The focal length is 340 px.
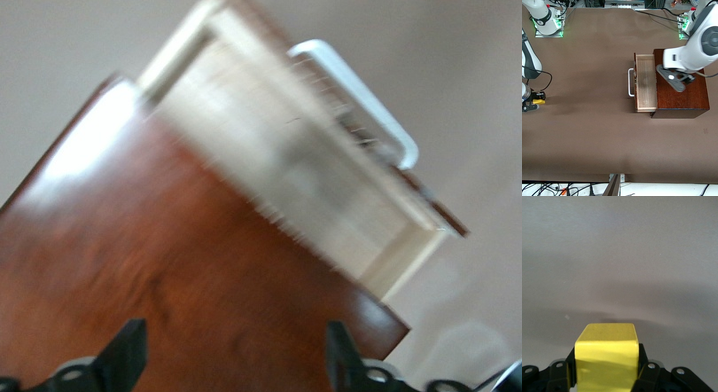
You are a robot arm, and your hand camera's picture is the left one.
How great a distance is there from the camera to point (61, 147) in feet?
0.766

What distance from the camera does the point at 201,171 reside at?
0.840ft

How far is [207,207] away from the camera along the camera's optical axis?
26.3 centimetres

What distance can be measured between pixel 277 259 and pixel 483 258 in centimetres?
48.7

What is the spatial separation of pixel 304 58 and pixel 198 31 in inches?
3.61

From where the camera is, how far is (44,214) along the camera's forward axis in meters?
0.241

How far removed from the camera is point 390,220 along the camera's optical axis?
0.412 m

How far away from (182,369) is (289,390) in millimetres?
104

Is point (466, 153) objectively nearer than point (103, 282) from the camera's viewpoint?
No

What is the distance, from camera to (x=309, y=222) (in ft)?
1.331

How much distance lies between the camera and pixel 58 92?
411 mm

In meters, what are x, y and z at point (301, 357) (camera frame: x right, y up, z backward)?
(0.037, -0.149, -0.314)

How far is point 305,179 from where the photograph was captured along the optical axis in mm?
392

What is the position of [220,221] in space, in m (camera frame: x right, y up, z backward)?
(-0.032, -0.020, -0.268)

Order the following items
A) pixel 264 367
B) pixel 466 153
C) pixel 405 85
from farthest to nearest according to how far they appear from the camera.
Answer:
pixel 466 153 → pixel 405 85 → pixel 264 367

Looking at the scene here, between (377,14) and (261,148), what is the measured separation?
263 millimetres

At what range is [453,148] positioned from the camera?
0.533 meters

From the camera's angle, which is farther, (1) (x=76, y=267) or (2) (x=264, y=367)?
(2) (x=264, y=367)

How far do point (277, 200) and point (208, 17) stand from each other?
20.0 cm

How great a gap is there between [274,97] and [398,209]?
18.8cm

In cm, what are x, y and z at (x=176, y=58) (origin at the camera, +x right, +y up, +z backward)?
(-7.3, 11.8, -29.5)

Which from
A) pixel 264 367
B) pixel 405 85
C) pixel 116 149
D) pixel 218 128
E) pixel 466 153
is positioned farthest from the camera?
pixel 466 153

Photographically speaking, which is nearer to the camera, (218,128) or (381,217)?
(218,128)
